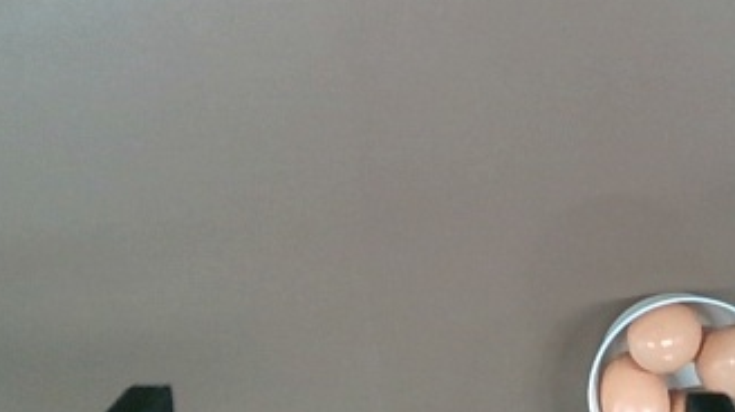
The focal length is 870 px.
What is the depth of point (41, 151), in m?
0.551
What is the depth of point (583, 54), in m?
0.541
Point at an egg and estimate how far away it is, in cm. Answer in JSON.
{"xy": [630, 392], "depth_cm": 51.2}
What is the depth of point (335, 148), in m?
0.548
